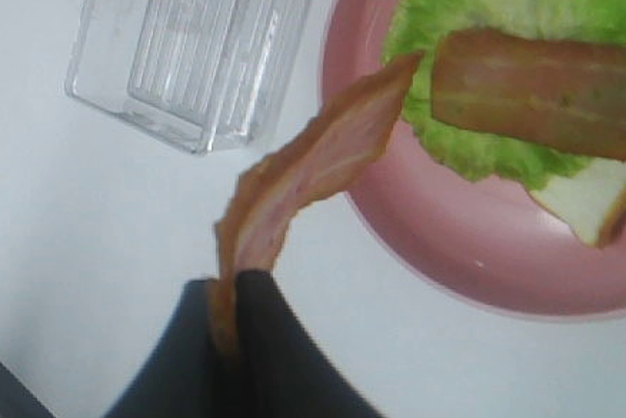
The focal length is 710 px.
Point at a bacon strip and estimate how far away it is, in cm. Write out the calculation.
Location: (573, 96)
Edge pixels: (548, 145), (564, 42)
Apparent span = sqrt((564 - 548)**2 + (145 - 42)**2) = 104 px
True span ~ 4.2 cm
Distance = focal length * true span / apparent span = 710 * 4.2 / 104 = 28.7 cm
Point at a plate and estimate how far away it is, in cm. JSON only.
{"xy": [480, 239], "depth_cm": 33.6}
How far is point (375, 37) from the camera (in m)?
0.37
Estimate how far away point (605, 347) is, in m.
0.31
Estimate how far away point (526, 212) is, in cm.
32.5
